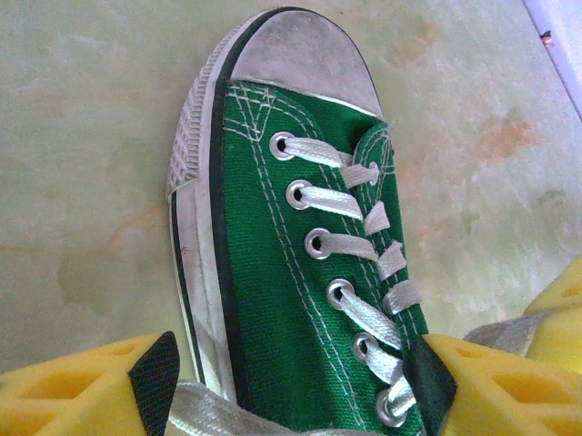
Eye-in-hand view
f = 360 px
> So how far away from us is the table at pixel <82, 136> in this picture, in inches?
Its depth is about 4.5 in.
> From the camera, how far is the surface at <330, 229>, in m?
Maybe 0.112 m.
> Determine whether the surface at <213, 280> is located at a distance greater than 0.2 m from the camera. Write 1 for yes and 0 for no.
0
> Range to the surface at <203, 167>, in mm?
Looks like 109 mm.
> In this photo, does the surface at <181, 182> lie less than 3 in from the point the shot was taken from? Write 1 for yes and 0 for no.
0
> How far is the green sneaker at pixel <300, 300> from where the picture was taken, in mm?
108 mm from the camera.
